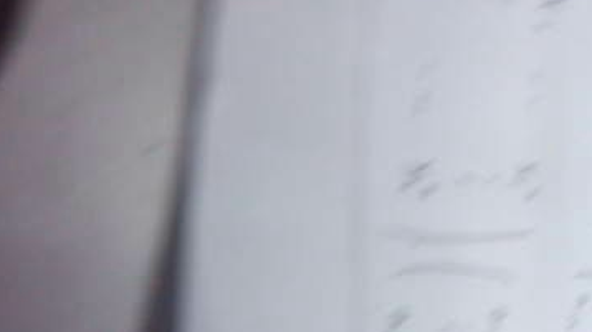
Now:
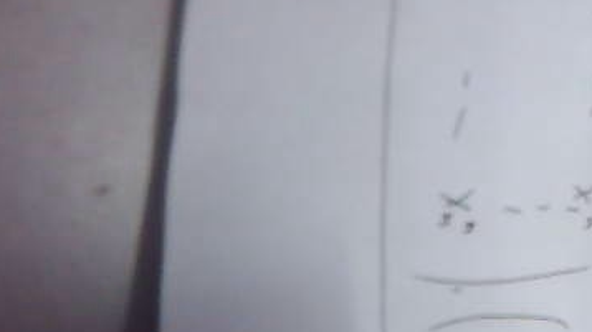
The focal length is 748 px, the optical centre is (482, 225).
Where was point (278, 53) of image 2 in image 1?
[274, 49]
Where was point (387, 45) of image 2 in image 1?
[358, 44]
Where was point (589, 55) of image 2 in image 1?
[526, 56]
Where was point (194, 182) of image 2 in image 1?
[210, 145]
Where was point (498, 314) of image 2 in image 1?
[452, 267]
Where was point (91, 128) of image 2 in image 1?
[136, 100]
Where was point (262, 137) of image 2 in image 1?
[261, 113]
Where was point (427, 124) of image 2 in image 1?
[391, 108]
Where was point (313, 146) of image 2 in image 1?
[300, 121]
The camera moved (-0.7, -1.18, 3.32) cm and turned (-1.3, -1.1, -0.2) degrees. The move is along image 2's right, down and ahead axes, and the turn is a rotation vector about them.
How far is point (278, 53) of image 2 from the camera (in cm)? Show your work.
In image 1: (274, 49)
Lens distortion: small
Without the rotation = (274, 49) rotated by (1.3, 1.1, 0.2) degrees = (289, 31)
Disparity in y = 31 - 53 = -22 px
Pixels from centre = 31 - 225 = -194 px
Depth = (focal length · move down - pixels from centre · move ahead) / disparity = (748 · (-1.18) - (-194) · 3.32) / (-22) = (-882.64 - (-644.08)) / (-22) = -238.56 / (-22) = 10.8 cm
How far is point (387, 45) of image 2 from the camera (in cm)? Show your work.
In image 1: (358, 44)
Lens distortion: small
Without the rotation = (358, 44) rotated by (1.3, 1.1, 0.2) degrees = (373, 26)
Disparity in y = 26 - 45 = -19 px
Pixels from centre = 26 - 225 = -199 px
Depth = (focal length · move down - pixels from centre · move ahead) / disparity = (748 · (-1.18) - (-199) · 3.32) / (-19) = (-882.64 - (-660.68)) / (-19) = -221.96 / (-19) = 11.7 cm
